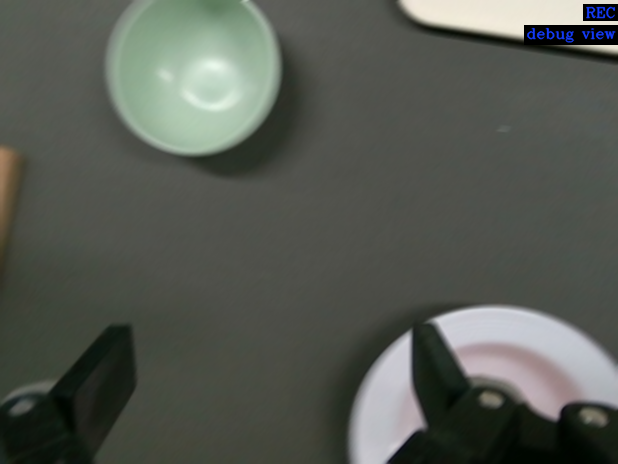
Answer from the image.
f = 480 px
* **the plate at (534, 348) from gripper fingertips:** 29.1 cm.
